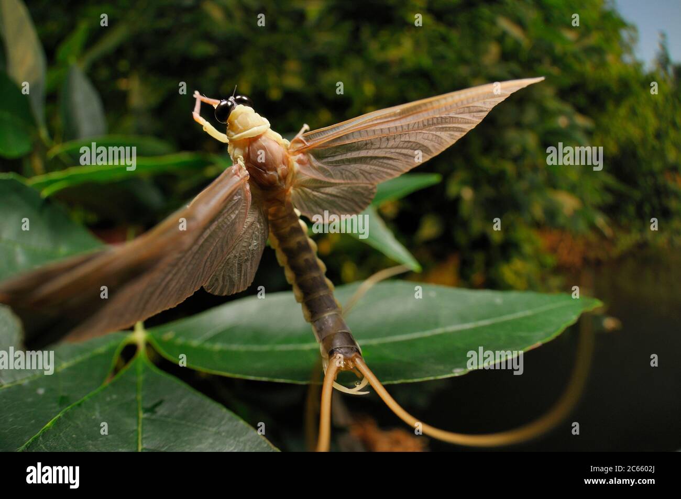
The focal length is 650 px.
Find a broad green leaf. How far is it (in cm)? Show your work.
Position in the image: (376, 329)
Opposite edges: (154, 342), (597, 305)
Span in pixels = √((597 - 154)² + (342 - 305)²) = 445 px
Actual span ≈ 7.0 cm
Depth = focal length × actual span / span in pixels = 650 × 7.0 / 445 = 10.2 cm
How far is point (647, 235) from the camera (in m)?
0.14
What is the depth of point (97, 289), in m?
0.06
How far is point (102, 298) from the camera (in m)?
0.06
